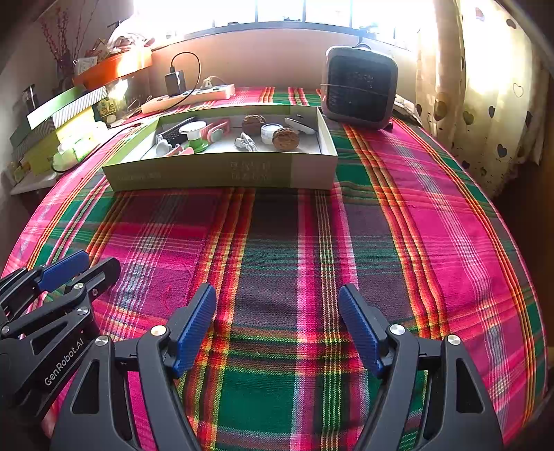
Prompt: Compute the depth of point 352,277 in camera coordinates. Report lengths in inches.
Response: 5 inches

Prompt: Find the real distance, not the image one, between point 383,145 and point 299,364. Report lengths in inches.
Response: 11 inches

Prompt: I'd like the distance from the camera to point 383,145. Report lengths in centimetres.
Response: 26 centimetres

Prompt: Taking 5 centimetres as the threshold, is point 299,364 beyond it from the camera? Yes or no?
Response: yes

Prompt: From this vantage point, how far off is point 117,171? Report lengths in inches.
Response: 7 inches

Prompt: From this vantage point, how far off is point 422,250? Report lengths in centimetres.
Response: 14 centimetres

